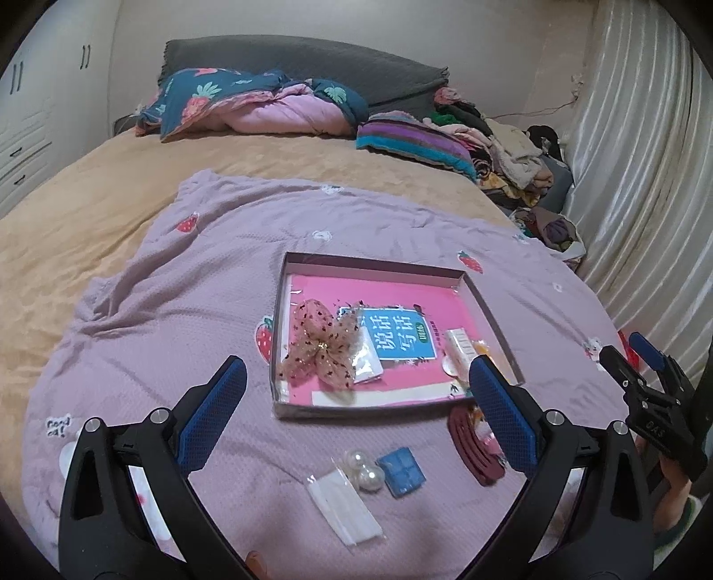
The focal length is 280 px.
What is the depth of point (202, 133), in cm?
93.6
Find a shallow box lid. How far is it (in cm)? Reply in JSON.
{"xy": [377, 264], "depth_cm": 41.7}
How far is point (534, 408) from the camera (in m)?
0.069
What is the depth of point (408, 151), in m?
1.103
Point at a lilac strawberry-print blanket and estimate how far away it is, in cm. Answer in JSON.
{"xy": [186, 312], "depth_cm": 29.5}
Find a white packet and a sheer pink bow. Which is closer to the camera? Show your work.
White packet: at (342, 506), depth: about 17.2 cm
Sheer pink bow: at (322, 352), depth: about 27.8 cm
Comparison: 17.2 < 27.8
Closer to the camera: white packet
